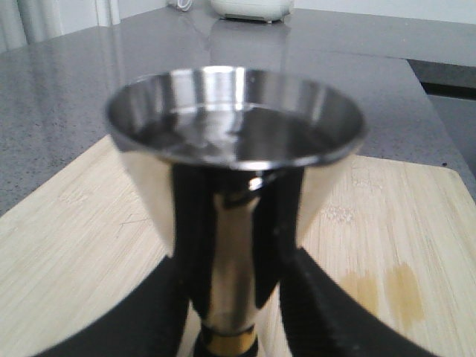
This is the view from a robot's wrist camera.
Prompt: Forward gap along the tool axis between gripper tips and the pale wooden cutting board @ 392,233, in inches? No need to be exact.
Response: 3

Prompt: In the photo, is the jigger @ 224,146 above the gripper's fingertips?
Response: yes

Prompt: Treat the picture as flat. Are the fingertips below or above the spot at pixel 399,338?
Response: above

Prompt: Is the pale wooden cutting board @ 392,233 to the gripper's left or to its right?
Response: right

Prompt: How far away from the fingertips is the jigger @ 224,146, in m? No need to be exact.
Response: 0.05

